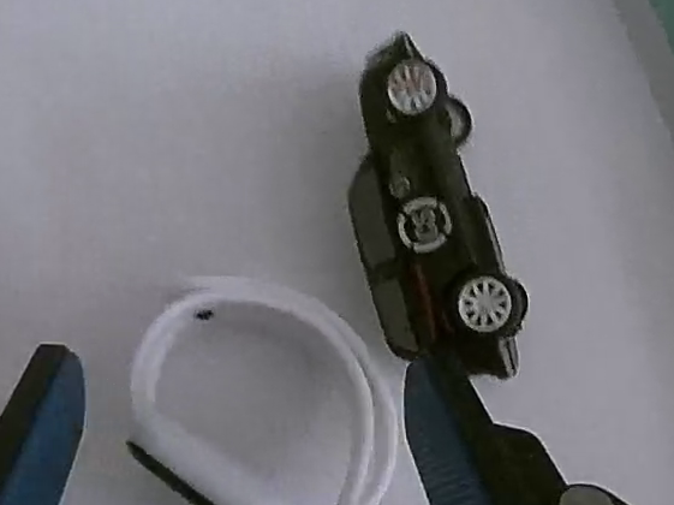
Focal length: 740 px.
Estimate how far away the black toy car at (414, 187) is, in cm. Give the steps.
Actual size ~ 6.7 cm
Edge pixels: (372, 53), (472, 372)
Apparent size = sqrt((472 - 372)**2 + (372 - 53)**2) = 334 px
Depth = focal length * actual size / apparent size = 740 * 6.7 / 334 = 14.8 cm
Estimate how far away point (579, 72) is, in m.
0.171
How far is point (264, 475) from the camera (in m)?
0.155
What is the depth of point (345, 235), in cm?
16.8
